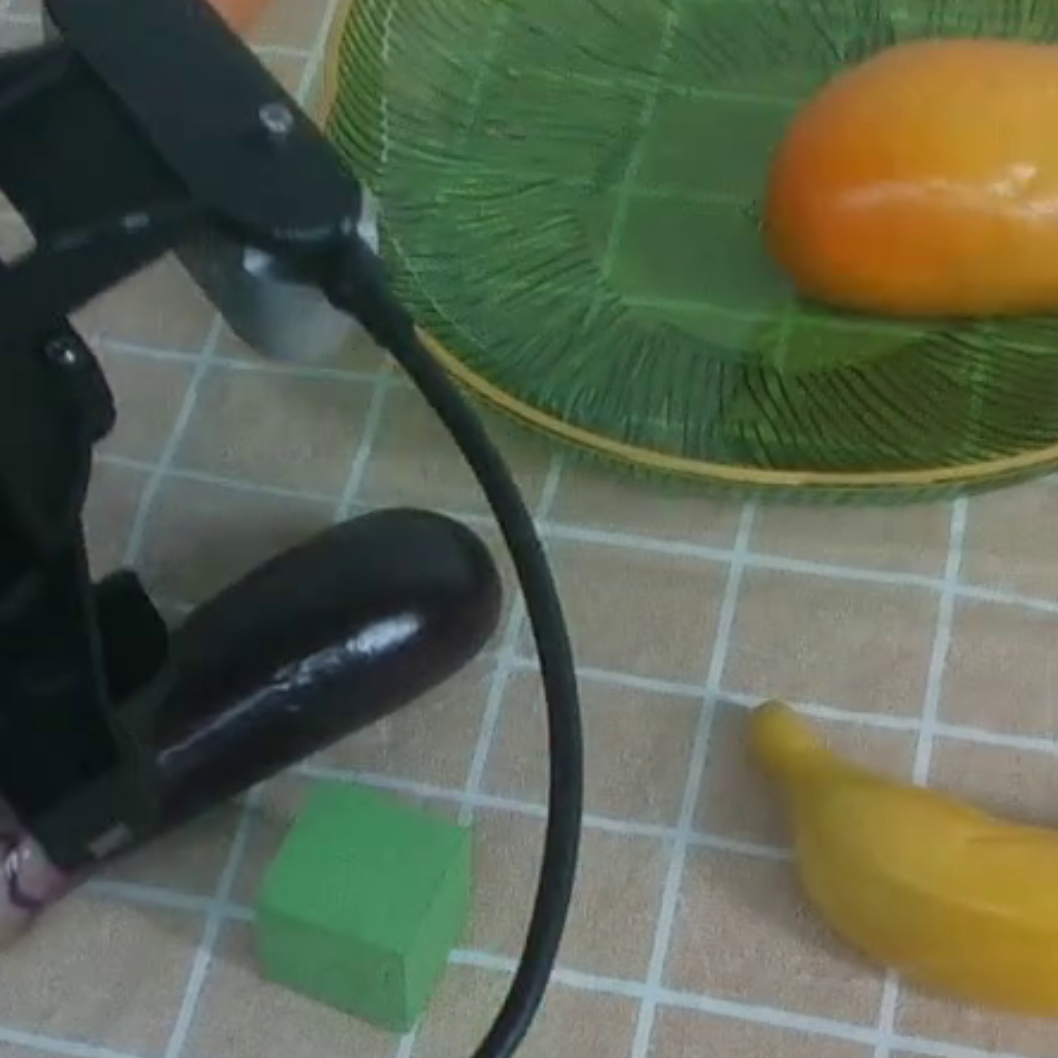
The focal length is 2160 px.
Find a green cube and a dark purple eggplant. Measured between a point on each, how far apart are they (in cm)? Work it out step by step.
Green cube: at (368, 901), depth ≈ 43.6 cm
Dark purple eggplant: at (315, 644), depth ≈ 47.3 cm
Offset in the image plane ≈ 5.6 cm
Depth offset = 47.3 − 43.6 = 3.7 cm
Straight-line distance = √(offset in the image plane² + depth offset²) = √(5.6² + 3.7²) = 6.7 cm
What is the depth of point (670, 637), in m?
0.51
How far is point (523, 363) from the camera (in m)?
0.55
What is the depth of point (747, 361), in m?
0.55
